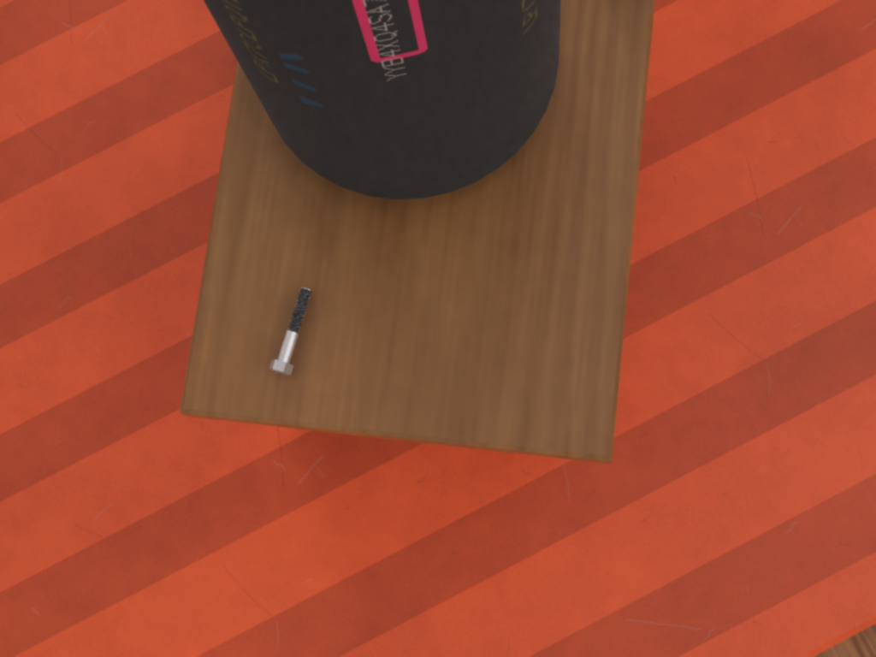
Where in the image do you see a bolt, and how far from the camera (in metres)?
(292, 334), 0.293 metres

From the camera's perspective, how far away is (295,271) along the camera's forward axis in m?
0.300

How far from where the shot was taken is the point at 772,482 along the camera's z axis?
0.381 m

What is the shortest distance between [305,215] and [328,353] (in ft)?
0.114

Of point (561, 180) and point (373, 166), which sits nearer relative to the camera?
point (373, 166)

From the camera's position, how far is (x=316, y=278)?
11.77 inches

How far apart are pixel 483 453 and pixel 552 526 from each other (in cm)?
3.0

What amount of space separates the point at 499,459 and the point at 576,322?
10.7cm

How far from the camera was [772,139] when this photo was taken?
404 millimetres

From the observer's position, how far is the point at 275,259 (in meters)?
0.301

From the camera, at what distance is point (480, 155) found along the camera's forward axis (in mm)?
280

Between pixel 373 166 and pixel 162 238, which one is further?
pixel 162 238

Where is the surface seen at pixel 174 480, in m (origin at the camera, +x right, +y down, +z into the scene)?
(-0.083, 0.048, 0.396)

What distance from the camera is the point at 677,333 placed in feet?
1.289

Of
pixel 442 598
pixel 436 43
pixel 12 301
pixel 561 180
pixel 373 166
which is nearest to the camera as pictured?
pixel 436 43

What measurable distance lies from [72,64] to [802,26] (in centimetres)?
24.4

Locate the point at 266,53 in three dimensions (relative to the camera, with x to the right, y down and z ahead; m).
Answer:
(-0.031, -0.050, 0.228)

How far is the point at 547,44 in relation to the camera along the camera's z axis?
26.3 cm
